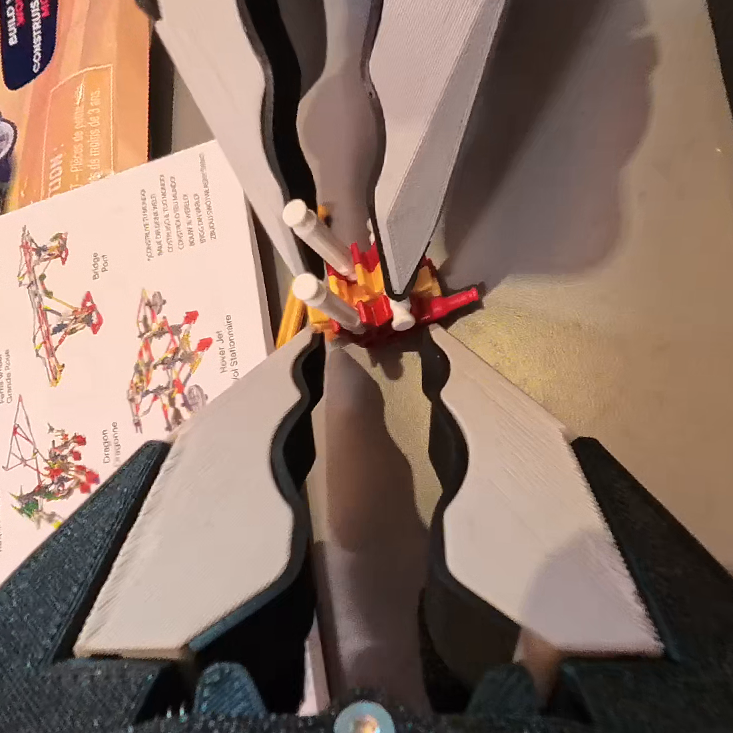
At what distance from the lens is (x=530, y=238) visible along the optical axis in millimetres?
151

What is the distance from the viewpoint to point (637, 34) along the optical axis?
0.500 feet

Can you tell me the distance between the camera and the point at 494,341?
0.148 meters

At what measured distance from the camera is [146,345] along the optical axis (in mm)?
168

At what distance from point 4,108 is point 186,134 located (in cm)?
8.9

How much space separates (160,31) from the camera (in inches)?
4.48

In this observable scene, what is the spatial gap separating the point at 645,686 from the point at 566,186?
12.9cm

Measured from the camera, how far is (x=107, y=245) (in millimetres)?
180

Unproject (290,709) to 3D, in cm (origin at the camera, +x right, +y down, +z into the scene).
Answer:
(-2.0, 9.1, 13.7)

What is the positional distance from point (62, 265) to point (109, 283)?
0.022 meters

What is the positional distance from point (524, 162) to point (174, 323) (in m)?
0.114

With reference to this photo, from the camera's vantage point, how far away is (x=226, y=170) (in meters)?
0.173

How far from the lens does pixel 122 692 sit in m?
0.057

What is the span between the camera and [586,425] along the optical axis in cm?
13.5

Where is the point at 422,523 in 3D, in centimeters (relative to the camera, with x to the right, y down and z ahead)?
(1.5, 4.3, 14.4)

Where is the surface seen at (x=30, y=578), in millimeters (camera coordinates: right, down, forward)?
(-44, 28, 70)
